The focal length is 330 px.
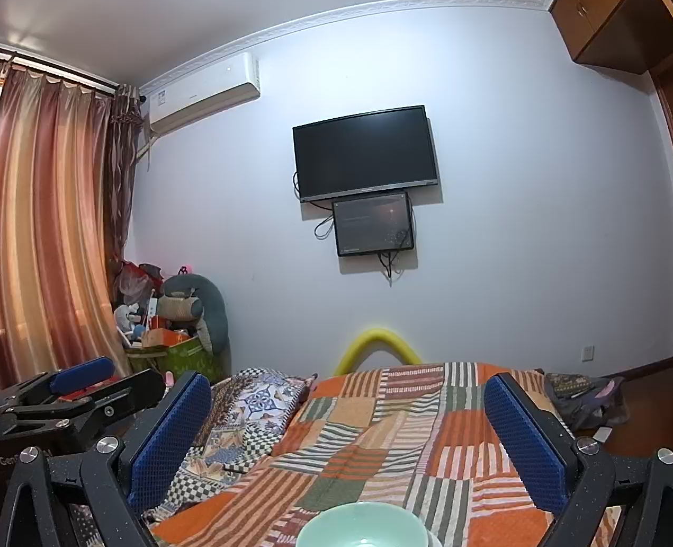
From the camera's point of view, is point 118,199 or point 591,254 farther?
point 118,199

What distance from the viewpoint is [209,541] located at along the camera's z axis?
0.36m

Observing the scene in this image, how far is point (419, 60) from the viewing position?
156.1cm

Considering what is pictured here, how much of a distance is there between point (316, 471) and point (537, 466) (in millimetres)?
607

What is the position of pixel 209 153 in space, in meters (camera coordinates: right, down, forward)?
(-0.822, -0.778, 1.908)

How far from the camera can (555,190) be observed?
1.45 m

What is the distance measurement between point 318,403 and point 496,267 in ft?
3.83

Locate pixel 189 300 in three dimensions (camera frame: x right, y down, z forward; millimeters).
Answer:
(-868, 152, 1799)

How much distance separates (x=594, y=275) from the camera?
1430 mm

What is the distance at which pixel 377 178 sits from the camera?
1.60 metres

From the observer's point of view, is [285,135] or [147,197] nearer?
[285,135]

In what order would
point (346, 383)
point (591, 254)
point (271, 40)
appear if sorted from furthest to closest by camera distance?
point (271, 40) > point (591, 254) > point (346, 383)

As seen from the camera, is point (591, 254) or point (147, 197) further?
point (147, 197)

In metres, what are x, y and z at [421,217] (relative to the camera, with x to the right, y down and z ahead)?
(0.436, -0.294, 1.642)

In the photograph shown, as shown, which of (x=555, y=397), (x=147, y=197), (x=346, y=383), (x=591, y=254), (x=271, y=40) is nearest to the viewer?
(x=346, y=383)

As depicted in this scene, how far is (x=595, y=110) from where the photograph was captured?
1330 millimetres

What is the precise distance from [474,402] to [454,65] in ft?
5.72

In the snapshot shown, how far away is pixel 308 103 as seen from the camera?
1730 mm

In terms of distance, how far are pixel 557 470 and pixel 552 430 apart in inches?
0.64

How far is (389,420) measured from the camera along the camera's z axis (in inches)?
29.87

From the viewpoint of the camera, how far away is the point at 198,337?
176.3 cm

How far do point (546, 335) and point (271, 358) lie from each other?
5.277 ft

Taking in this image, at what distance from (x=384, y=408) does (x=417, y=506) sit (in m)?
0.47
